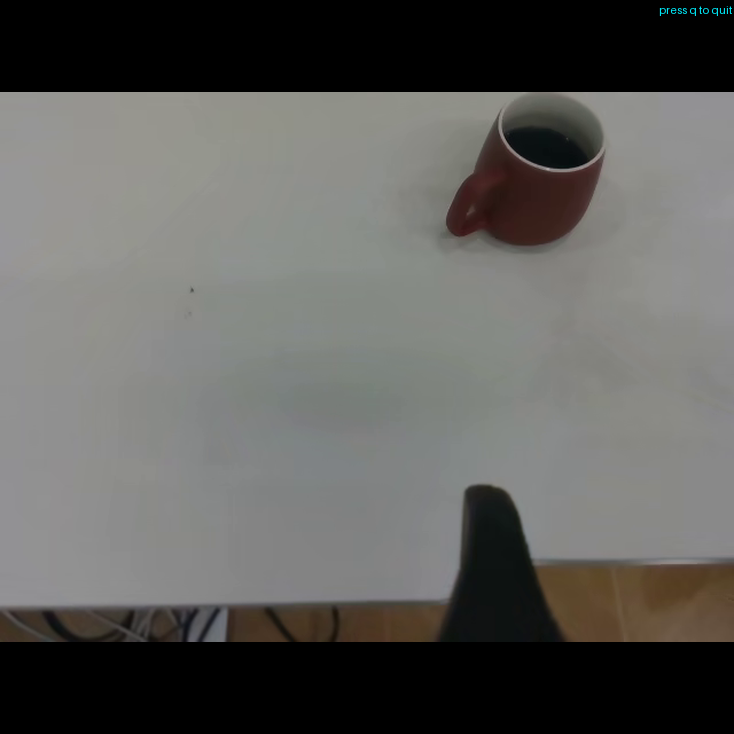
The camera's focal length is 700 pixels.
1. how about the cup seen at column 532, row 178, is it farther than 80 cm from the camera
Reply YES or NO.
NO.
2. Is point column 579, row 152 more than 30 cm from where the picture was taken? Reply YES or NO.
YES.
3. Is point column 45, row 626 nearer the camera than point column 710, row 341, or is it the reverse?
Point column 710, row 341.
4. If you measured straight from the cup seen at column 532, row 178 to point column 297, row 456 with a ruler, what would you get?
Roughly 25.4 cm.
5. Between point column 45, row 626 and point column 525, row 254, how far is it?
Roughly 105.7 cm.
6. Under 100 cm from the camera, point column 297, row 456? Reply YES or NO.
YES.
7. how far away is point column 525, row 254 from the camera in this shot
Roughly 56.5 cm.
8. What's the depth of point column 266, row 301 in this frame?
Roughly 53.8 cm.
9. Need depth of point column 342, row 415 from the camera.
Roughly 49.9 cm.
